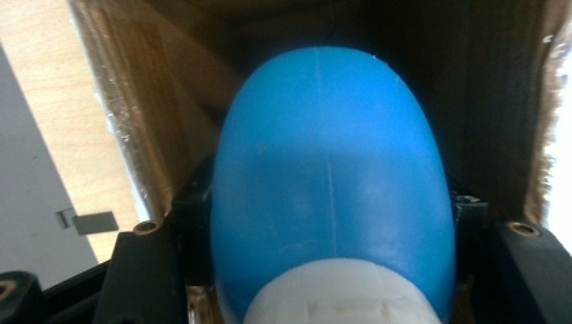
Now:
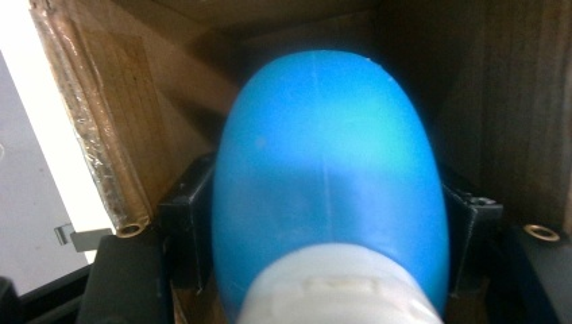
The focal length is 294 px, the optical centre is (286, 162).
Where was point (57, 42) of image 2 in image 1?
[93, 30]
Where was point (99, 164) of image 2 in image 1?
[128, 140]
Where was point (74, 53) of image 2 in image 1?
[107, 40]
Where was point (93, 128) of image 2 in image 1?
[124, 108]
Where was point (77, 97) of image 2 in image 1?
[110, 80]
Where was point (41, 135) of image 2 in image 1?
[41, 121]
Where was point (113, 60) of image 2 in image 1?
[137, 46]
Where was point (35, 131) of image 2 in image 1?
[36, 117]
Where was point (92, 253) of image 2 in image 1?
[95, 235]
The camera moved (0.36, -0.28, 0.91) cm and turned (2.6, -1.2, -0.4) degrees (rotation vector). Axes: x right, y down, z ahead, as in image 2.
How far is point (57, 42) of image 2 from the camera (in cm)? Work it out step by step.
In image 1: (93, 30)
Lens distortion: small
Corrected for the turn = (93, 30) rotated by (-2.6, 1.2, 0.4) degrees = (106, 46)
Disparity in x = 106 - 57 = 49 px
Pixels from centre = 106 - 286 = -180 px
Depth = (focal length * move right - pixels from centre * move ahead) / disparity = (294 * 0.36 - (-180) * 0.91) / 49 = (105.84 - (-163.8)) / 49 = 269.64 / 49 = 5.5 cm
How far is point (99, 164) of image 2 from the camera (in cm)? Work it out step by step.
In image 1: (128, 140)
Lens distortion: small
Corrected for the turn = (128, 140) rotated by (-2.6, 1.2, 0.4) degrees = (136, 152)
Disparity in x = 136 - 99 = 37 px
Pixels from centre = 136 - 286 = -150 px
Depth = (focal length * move right - pixels from centre * move ahead) / disparity = (294 * 0.36 - (-150) * 0.91) / 37 = (105.84 - (-136.5)) / 37 = 242.34 / 37 = 6.5 cm
